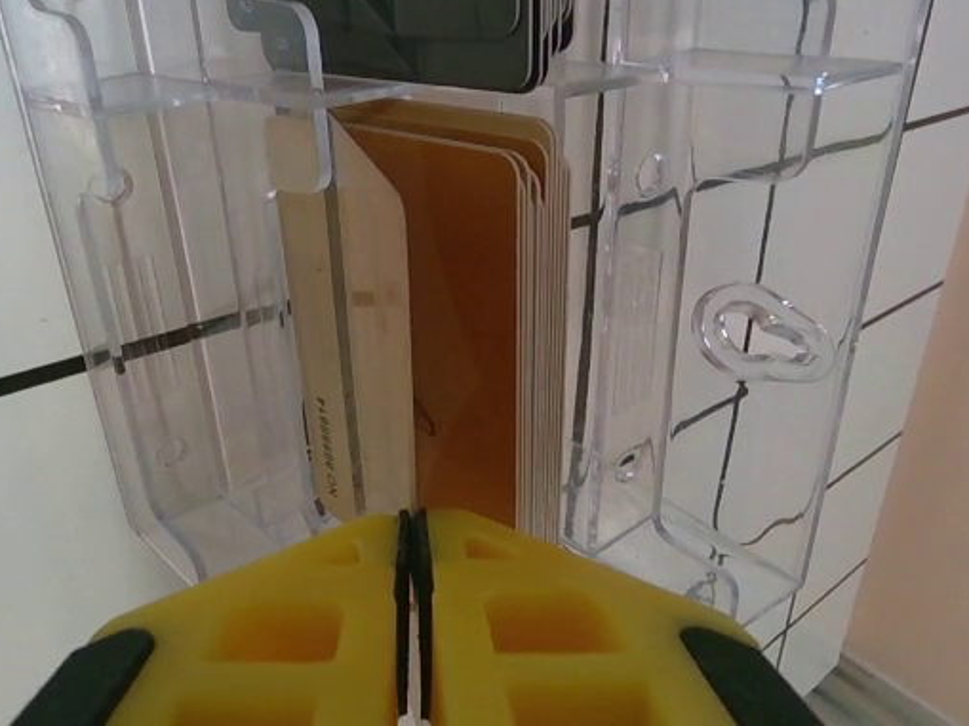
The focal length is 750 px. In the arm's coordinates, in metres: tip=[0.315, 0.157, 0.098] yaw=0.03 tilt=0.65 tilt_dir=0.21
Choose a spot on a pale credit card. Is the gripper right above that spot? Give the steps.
Pale credit card: at (341, 364)
Going straight down, the gripper lands at: (169, 336)
Offset right in the image ≈ 0.013 m
Offset up in the image ≈ 0.008 m (measured in the arm's xy plane; from this camera angle, the point appears below the landing spot)
Image right, in the arm's axes = (cos(yaw), sin(yaw)) = (cos(0.03), sin(0.03)) = (1.000, 0.030)
Image up, in the arm's axes = (-sin(yaw), cos(yaw)) = (-0.030, 1.000)
Move = offset right × image right + offset up × image up = 0.013 × (1.000, 0.030) + 0.008 × (-0.030, 1.000) = (0.013, 0.008) m
New position = tip + move = (0.315, 0.157) + (0.013, 0.008) = (0.328, 0.165) m
Distance to move = √(0.013² + 0.008²) = 0.015 m
Lined up (within 0.02 m)? 0.015 < 0.02, so yes
